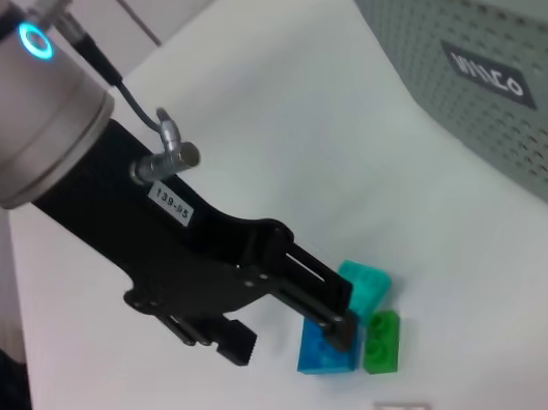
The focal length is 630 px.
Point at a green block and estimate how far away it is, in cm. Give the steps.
Location: (381, 345)
Endpoints: (379, 373), (382, 311)
Size in pixels = √((382 - 379)² + (373 - 311)²) = 62 px
Real size ≈ 3.3 cm
Distance = focal length · real size / size in pixels = 630 · 3.3 / 62 = 33.5 cm
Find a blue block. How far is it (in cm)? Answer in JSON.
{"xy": [319, 358], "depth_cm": 33.5}
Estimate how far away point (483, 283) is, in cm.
32.7
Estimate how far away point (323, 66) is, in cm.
53.1
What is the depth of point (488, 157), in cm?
35.9
